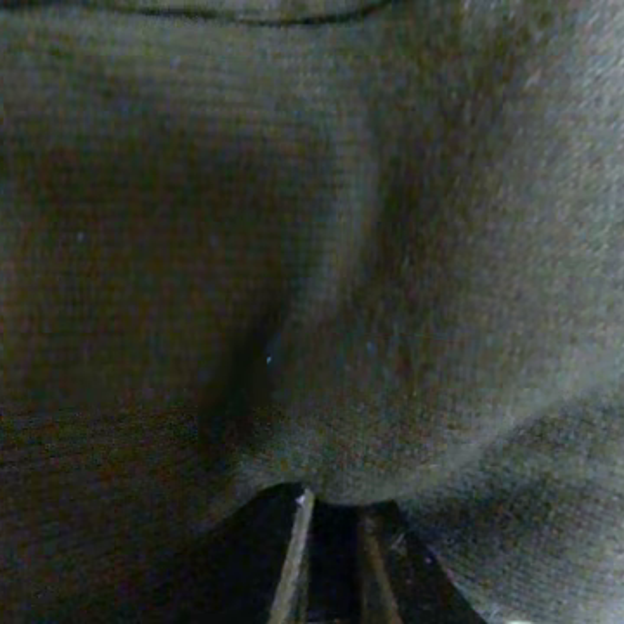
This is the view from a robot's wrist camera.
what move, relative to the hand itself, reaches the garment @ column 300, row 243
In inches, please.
Left by 0.2 in; up by 1.8 in; forward by 0.3 in.
